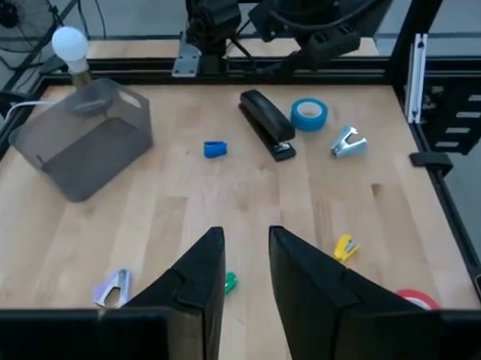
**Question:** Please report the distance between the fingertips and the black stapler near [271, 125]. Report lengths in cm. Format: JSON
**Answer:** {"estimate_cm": 43.8}

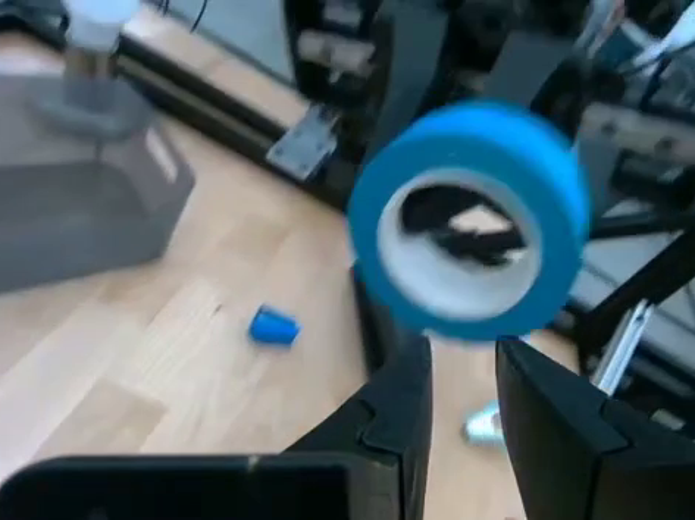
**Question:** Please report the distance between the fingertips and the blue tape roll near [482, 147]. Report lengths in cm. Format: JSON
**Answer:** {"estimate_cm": 4.7}

